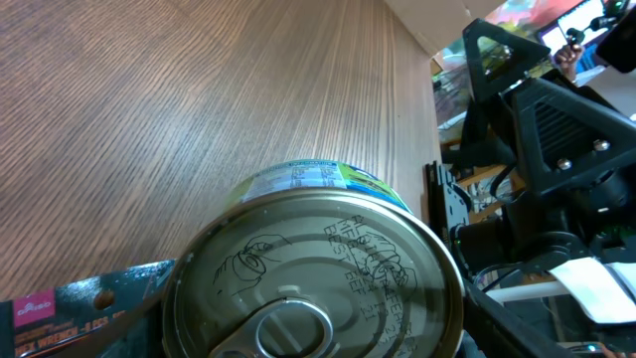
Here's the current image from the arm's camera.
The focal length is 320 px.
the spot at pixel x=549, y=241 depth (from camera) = 332 millimetres
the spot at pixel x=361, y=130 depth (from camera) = 424 millimetres
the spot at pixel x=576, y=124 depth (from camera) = 194 millimetres
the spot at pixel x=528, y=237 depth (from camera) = 343 millimetres
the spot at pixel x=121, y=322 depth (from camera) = 67 millimetres
